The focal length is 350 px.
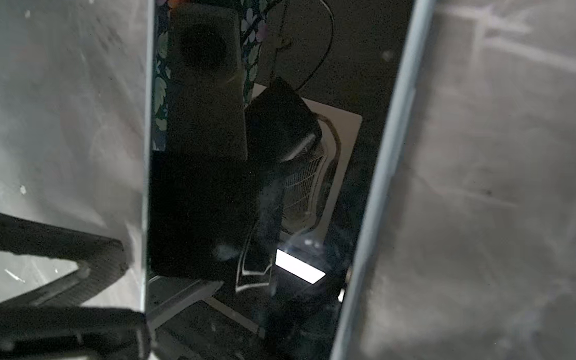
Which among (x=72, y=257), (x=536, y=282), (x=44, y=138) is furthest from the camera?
(x=44, y=138)

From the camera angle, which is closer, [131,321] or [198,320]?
[131,321]

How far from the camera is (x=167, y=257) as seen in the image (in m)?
0.115

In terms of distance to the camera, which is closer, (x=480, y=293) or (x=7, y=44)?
(x=480, y=293)

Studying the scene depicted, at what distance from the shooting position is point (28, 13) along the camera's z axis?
140 mm

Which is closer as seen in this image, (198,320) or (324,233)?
(324,233)

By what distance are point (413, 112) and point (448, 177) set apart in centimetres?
1.6

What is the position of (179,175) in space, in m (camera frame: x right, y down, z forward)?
(-0.034, -0.001, 0.110)

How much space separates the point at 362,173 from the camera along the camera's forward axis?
0.090 m

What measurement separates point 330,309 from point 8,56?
0.549 ft

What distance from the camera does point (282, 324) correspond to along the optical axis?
105 millimetres

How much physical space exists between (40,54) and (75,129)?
0.107 ft

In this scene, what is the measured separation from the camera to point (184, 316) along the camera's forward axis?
118 millimetres

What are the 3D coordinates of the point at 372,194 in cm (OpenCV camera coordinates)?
(2.1, 0.4, 8.9)

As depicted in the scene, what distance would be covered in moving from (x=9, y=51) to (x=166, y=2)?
0.313 feet

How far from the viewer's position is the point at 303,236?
0.099m

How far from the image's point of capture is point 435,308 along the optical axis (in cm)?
8.8

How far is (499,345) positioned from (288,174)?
6.4 cm

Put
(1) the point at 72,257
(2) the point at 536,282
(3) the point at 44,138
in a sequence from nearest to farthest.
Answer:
(2) the point at 536,282
(1) the point at 72,257
(3) the point at 44,138

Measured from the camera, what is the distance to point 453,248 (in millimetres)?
85

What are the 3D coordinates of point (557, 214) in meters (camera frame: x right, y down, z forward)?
(0.056, 0.007, 0.076)

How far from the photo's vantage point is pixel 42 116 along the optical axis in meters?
0.145

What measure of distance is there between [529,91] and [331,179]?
0.145 ft
